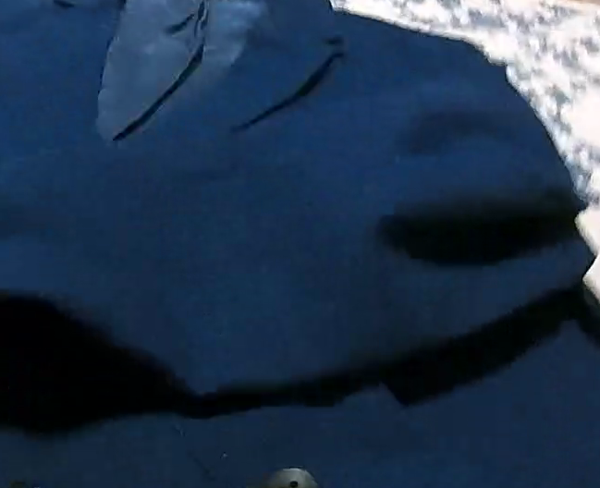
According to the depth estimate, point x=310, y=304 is 7.0 inches from the camera.
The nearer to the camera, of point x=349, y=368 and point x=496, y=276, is point x=349, y=368.
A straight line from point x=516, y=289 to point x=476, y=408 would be 2.0 inches long.
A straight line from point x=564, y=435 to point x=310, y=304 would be 3.9 inches long.
